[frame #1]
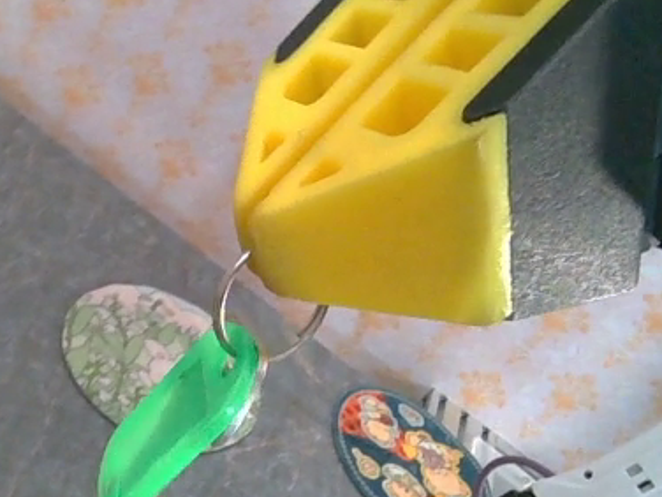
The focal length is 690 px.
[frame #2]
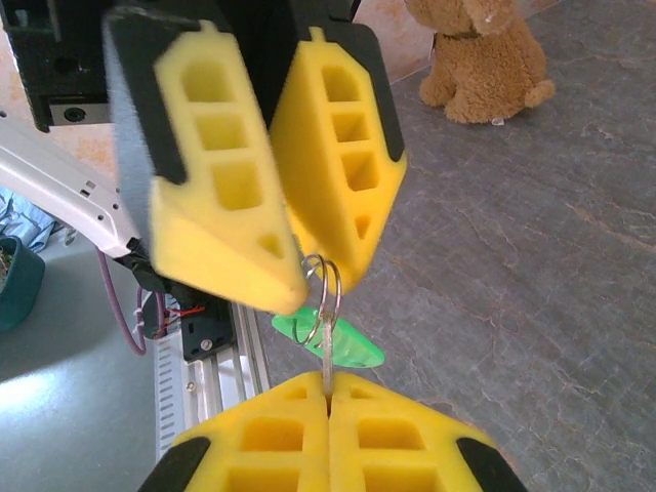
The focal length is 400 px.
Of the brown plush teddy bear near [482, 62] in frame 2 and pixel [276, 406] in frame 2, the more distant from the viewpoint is the brown plush teddy bear near [482, 62] in frame 2.
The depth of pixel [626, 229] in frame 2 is 41.4cm.
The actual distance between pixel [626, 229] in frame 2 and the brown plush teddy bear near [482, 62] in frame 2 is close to 25.9cm.
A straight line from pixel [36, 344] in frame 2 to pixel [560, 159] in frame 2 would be 77.8cm long.
